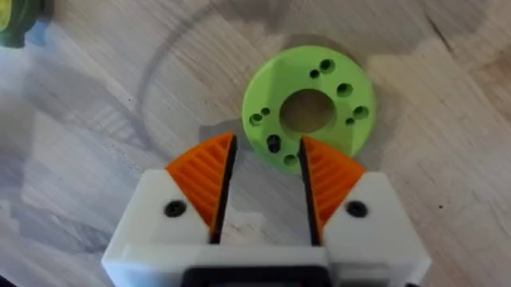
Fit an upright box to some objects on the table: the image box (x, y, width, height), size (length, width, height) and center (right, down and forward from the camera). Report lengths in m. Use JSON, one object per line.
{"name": "green plastic part", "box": [242, 46, 134, 127], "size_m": [0.086, 0.079, 0.021], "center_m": [0.034, -0.025, 0.201]}

